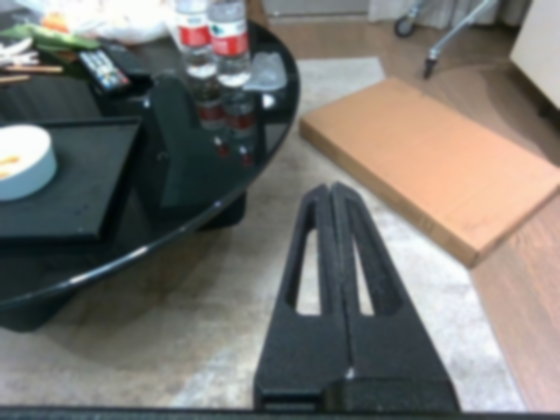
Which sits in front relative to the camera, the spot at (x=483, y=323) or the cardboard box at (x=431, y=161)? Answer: spot at (x=483, y=323)
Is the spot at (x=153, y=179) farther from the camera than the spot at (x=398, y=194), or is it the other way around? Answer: spot at (x=398, y=194)
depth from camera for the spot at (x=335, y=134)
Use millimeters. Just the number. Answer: 1183
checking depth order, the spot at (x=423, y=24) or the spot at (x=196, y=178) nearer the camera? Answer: spot at (x=196, y=178)
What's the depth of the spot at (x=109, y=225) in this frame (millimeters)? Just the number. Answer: 500
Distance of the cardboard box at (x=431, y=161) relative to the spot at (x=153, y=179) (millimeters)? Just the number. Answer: 831
